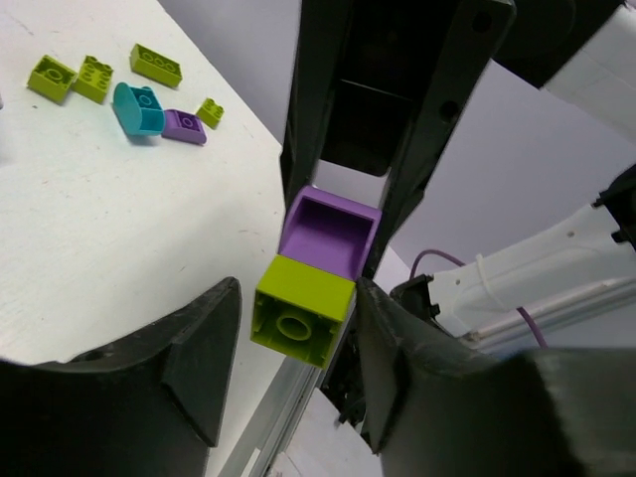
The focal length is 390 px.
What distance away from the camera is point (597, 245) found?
13.95 inches

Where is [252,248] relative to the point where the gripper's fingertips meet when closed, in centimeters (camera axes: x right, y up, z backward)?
(-7.0, 0.8, -36.1)

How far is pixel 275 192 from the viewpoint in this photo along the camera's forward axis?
0.613 metres

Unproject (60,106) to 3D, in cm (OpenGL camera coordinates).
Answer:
(-26.6, 14.4, -41.0)

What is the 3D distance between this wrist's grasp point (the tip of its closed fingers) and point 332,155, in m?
0.098

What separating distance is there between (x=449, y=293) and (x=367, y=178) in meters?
0.340

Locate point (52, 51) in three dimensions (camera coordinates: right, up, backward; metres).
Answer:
(-0.295, 0.218, -0.439)

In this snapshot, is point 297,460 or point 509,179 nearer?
point 297,460

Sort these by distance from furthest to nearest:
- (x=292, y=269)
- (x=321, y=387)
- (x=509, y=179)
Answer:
(x=509, y=179), (x=321, y=387), (x=292, y=269)

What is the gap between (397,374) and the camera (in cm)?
7.4

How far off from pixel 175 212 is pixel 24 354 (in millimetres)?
211

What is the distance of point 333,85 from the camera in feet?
0.561

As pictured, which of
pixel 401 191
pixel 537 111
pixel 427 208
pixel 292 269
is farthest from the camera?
pixel 427 208

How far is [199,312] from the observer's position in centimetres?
10.4

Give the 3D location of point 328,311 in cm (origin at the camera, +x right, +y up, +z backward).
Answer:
(0.6, -2.3, -13.1)

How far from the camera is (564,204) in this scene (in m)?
0.641

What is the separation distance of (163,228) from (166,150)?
0.119m

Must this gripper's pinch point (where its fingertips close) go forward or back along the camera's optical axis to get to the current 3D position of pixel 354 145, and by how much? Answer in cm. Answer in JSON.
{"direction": "forward", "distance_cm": 6.2}

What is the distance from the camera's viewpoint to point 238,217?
0.522 meters

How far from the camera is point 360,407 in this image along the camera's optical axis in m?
0.481

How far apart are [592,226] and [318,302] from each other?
1.147ft

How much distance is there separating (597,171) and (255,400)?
60.8 centimetres

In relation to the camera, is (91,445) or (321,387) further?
(321,387)

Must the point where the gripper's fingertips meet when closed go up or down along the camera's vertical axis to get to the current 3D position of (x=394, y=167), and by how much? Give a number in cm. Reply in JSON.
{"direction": "up", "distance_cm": 4.9}

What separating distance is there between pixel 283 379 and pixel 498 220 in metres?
0.483

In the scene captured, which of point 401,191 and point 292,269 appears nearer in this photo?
point 292,269

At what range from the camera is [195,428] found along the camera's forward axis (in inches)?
3.62
